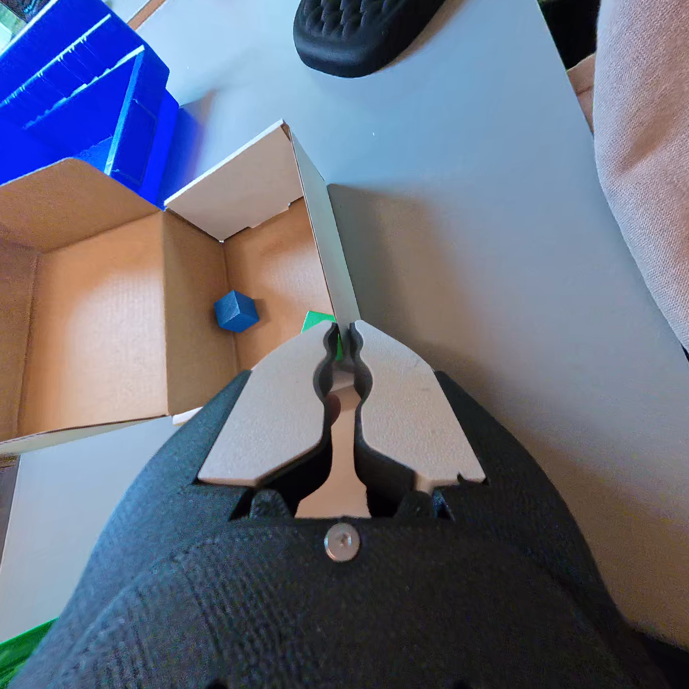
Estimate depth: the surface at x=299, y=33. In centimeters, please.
approximately 24 centimeters
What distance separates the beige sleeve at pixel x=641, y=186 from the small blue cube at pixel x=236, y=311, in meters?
approximately 0.22 meters
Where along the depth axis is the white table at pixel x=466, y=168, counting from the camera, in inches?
approximately 7 inches
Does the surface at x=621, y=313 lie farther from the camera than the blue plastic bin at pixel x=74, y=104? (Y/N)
N
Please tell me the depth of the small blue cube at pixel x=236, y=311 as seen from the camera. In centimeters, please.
approximately 20 centimeters
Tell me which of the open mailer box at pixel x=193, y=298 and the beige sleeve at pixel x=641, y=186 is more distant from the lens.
the open mailer box
